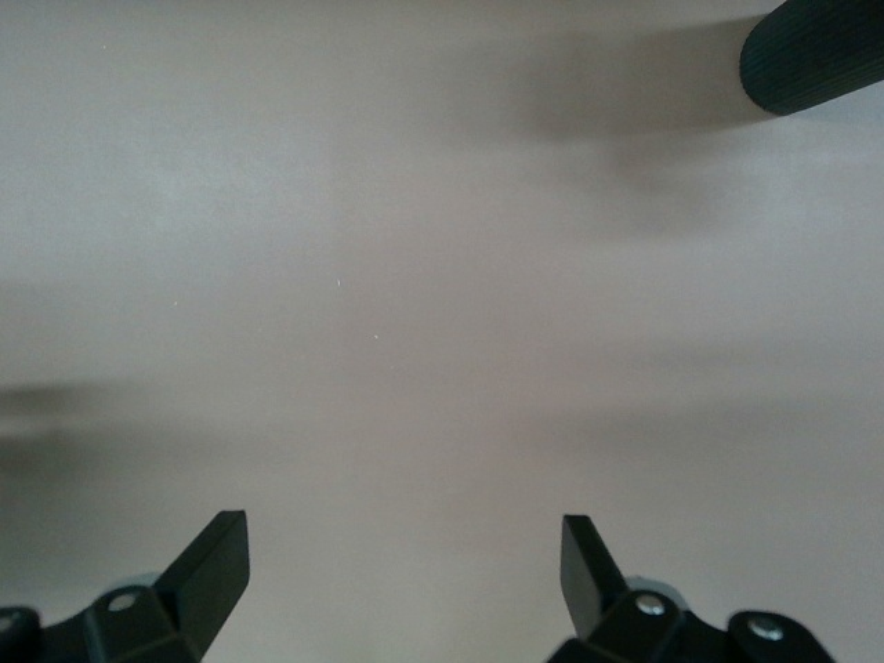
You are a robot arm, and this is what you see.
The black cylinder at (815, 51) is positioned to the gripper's right.
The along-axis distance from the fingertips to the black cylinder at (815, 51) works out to 25 centimeters.
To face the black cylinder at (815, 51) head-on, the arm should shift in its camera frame up.
